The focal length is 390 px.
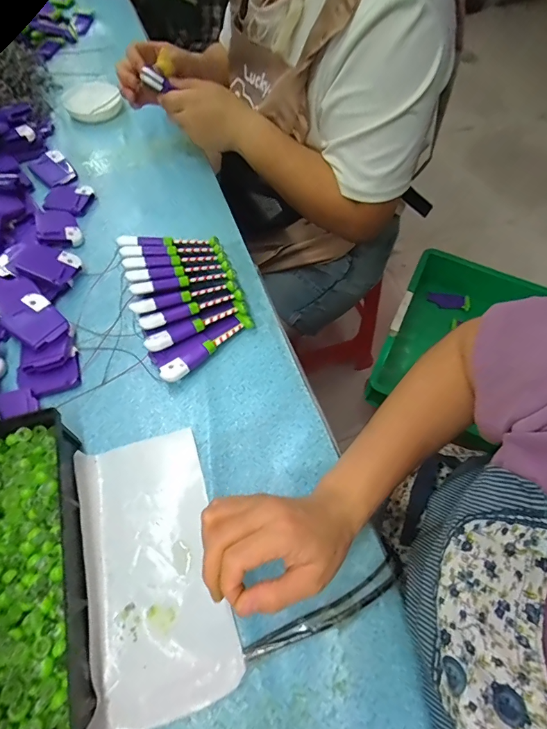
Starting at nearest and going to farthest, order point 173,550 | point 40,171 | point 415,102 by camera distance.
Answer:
point 173,550 < point 415,102 < point 40,171

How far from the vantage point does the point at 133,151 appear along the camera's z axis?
620mm

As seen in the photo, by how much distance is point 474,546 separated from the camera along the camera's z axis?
0.779 ft

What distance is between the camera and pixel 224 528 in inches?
11.17

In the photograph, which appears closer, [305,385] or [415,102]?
[305,385]

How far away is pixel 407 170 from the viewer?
0.532 m

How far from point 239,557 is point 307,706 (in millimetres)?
143

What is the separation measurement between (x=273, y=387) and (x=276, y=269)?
380mm

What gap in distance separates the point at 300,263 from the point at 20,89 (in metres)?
0.525

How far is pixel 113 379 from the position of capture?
1.404 ft

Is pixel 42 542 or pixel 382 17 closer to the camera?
pixel 42 542

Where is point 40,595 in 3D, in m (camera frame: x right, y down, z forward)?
(-0.174, 0.172, 0.293)

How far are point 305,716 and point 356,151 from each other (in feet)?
1.881

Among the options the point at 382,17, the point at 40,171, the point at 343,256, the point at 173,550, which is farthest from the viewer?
the point at 343,256

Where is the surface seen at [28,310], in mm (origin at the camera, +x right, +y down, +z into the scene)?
(-263, -58, 423)

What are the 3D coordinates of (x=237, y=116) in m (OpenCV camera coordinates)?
(-0.047, -0.319, 0.505)

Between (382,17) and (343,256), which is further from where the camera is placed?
(343,256)

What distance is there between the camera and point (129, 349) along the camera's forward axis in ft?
1.455

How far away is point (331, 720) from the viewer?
0.972 feet

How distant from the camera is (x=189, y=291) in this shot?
0.446 metres

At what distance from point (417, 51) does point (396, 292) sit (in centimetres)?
108.6

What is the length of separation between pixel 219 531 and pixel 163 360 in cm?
20.1

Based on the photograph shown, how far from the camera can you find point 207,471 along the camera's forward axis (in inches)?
14.98
